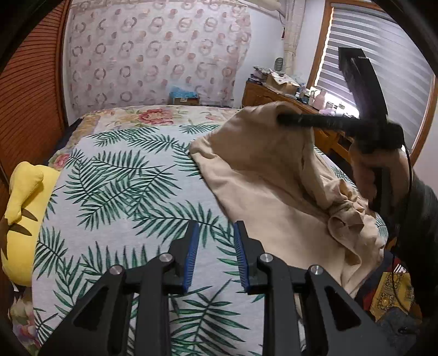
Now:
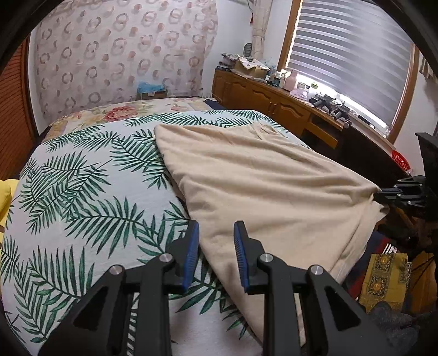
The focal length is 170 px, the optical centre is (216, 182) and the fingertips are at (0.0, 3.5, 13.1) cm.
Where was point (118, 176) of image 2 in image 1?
[187, 181]
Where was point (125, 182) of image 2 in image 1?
[196, 188]
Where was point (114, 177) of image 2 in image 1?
[184, 182]
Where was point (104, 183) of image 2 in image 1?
[174, 187]
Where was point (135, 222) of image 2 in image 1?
[212, 226]
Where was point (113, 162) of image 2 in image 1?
[179, 167]
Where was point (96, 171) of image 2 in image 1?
[162, 173]
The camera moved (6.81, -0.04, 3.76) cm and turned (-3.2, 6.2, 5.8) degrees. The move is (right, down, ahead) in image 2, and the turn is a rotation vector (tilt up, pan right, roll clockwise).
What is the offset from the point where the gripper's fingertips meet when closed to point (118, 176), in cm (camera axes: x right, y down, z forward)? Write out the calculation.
In image 1: (187, 181)
Lens distortion: too large to triangulate
Depth by eye ≈ 21.6 cm
Right of the camera ≈ -14.4 cm
Down from the camera ≈ -0.8 cm
From the fingertips = (right, down, depth) - fingertips = (-14.4, -0.8, 21.6) - (0.0, 3.5, 13.1) = (-14.4, -4.3, 8.5) cm
Between the fingers? no
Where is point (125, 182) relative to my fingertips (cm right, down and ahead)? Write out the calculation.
In image 1: (196, 188)
Lens distortion: too large to triangulate
Depth by eye ≈ 21.2 cm
Right of the camera ≈ -12.7 cm
Down from the camera ≈ 0.0 cm
From the fingertips = (right, down, depth) - fingertips = (-12.7, 0.0, 21.2) - (0.0, 3.5, 13.1) = (-12.7, -3.5, 8.1) cm
Between the fingers? no
